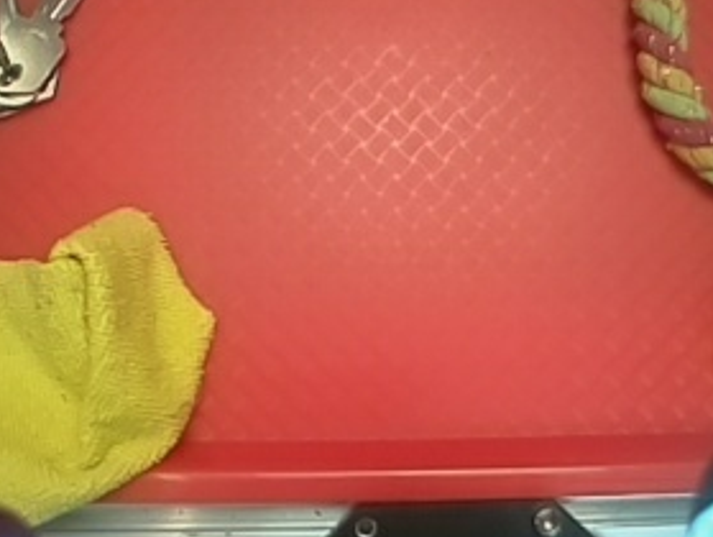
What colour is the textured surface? The textured surface is red.
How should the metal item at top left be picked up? Grip it by its edges
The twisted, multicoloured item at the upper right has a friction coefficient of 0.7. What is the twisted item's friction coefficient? 0.7
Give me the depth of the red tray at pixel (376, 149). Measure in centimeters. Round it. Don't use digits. twenty-nine centimetres
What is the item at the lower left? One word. Cloth
